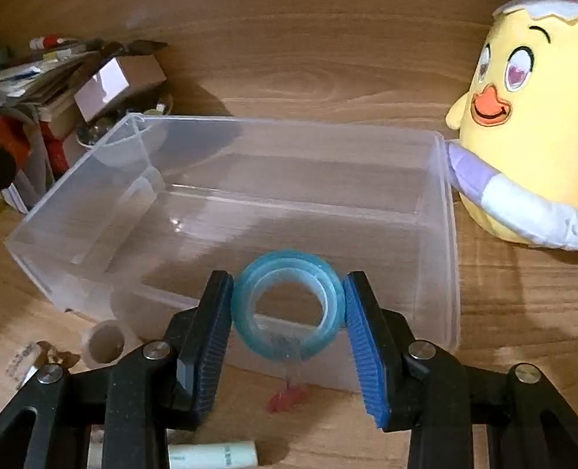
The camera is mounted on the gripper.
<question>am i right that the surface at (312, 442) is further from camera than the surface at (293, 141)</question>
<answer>no</answer>
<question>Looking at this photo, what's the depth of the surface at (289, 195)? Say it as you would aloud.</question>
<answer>thirty centimetres</answer>
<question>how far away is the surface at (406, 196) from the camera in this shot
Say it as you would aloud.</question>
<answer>twenty-seven centimetres</answer>
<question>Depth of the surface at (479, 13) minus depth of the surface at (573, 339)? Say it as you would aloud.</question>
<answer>six centimetres</answer>
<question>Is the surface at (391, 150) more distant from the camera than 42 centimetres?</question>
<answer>no</answer>
